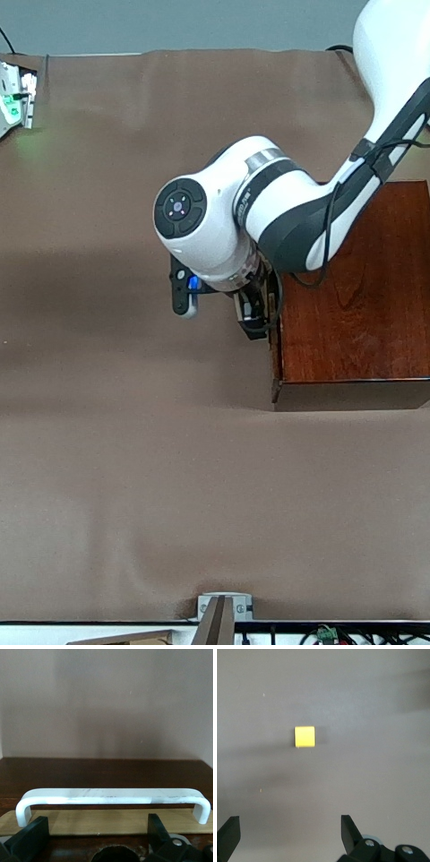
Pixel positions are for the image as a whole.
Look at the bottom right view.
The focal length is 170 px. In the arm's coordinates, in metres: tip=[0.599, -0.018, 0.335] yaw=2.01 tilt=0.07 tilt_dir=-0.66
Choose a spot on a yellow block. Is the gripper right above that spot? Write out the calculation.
Yellow block: at (305, 736)
Where the gripper would land: (304, 759)
Offset right in the image ≈ 0.005 m
Offset up in the image ≈ 0.067 m
Image right, in the arm's axes = (cos(yaw), sin(yaw)) = (cos(2.01), sin(2.01)) = (-0.425, 0.905)
Image up, in the arm's axes = (-sin(yaw), cos(yaw)) = (-0.905, -0.425)
Move = offset right × image right + offset up × image up = 0.005 × (-0.425, 0.905) + 0.067 × (-0.905, -0.425) = (-0.063, -0.024) m
Goal = tip + move = (0.599, -0.018) + (-0.063, -0.024) = (0.536, -0.042) m
Length of the move = √((-0.063)² + (-0.024)²) = 0.067 m
Lined up (within 0.02 m)? 0.067 ≥ 0.02, so no
